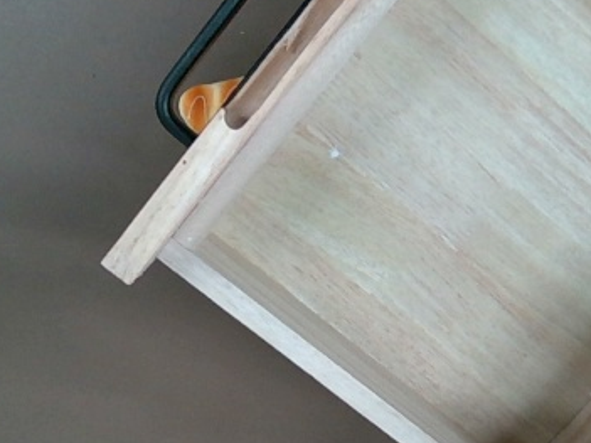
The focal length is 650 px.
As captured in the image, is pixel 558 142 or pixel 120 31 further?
pixel 120 31

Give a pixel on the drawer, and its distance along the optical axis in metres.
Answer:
(505,194), 0.395 metres

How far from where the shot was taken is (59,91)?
574mm

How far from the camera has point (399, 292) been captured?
40.4 cm

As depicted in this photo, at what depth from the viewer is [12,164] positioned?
583 mm

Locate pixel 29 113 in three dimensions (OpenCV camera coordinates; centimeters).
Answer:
(-23.1, -9.3, 57.6)

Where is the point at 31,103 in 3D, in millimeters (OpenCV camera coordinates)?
(-229, -102, 575)

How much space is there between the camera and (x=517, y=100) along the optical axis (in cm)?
38.5

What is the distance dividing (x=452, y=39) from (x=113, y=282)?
0.378 m

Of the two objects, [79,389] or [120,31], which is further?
[79,389]

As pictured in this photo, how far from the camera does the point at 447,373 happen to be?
0.414 m

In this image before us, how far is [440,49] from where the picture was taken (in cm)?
37.8

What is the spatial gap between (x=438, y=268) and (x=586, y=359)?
0.384ft

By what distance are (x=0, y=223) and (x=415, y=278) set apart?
1.279ft

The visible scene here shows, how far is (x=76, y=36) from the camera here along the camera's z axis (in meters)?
0.568

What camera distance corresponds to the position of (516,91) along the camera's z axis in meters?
0.384

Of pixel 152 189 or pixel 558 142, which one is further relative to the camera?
pixel 152 189

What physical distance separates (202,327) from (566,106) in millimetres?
376
